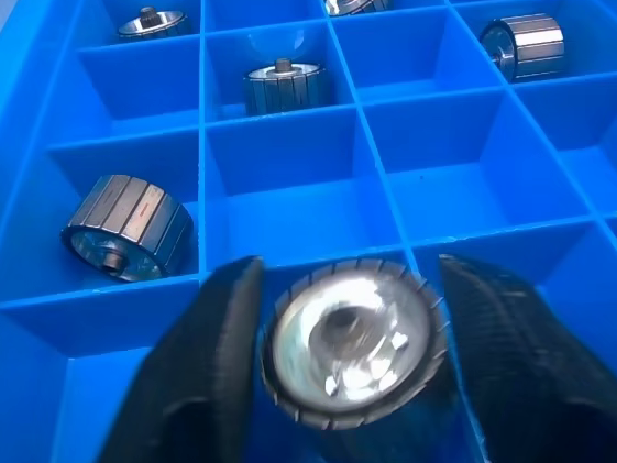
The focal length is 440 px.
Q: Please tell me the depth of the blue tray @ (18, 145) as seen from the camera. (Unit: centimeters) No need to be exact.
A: 12 centimeters
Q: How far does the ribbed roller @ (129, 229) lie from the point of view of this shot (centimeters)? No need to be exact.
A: 12 centimeters
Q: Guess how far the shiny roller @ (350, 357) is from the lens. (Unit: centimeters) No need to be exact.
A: 8 centimeters
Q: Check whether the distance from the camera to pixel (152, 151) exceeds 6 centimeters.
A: yes
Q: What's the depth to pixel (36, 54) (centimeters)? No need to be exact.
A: 13 centimeters
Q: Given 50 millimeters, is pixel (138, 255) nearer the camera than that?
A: no
